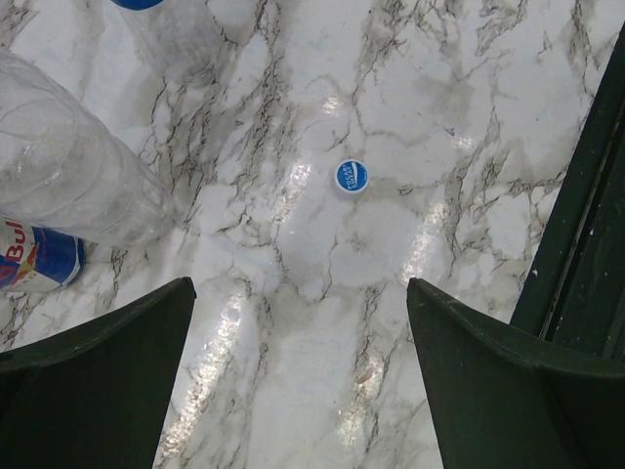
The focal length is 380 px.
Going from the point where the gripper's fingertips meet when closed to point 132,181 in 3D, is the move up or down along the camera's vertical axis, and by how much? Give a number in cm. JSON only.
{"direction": "up", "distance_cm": 5.3}

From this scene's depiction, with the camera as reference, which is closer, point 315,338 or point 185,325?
point 185,325

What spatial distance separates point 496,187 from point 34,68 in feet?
1.06

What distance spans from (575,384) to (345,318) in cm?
25.3

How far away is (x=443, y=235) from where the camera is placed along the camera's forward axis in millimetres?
318

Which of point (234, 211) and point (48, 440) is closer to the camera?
point (48, 440)

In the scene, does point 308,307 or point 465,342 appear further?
point 308,307

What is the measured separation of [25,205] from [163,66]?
202mm

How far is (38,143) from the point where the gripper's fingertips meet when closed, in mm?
117

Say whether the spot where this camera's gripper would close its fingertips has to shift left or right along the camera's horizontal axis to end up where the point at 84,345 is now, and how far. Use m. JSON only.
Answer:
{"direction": "left", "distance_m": 0.045}

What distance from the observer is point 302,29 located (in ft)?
1.11

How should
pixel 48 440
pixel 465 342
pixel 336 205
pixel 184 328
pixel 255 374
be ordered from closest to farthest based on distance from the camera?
pixel 48 440, pixel 465 342, pixel 184 328, pixel 255 374, pixel 336 205

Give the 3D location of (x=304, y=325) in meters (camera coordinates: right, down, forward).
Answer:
(-0.009, 0.068, 0.300)

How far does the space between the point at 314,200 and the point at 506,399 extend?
25.3cm

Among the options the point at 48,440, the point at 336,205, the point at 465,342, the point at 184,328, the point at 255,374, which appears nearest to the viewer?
the point at 48,440

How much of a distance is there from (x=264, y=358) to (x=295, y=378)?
29 mm

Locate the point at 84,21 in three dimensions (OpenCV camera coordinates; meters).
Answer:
(-0.199, -0.187, 0.327)

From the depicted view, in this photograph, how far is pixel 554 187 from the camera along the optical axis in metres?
0.33

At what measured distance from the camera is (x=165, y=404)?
0.12 metres

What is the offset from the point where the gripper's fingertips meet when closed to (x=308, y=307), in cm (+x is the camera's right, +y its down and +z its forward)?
(0.1, 3.5, 15.3)

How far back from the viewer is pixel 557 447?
0.06 metres

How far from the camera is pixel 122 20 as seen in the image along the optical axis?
32.9cm

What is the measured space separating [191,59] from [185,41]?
18 mm

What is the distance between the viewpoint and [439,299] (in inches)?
4.58

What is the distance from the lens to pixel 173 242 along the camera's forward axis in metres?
0.30

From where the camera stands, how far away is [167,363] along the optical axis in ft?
0.41

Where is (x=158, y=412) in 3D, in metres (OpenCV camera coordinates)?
(-0.049, 0.054, 0.119)
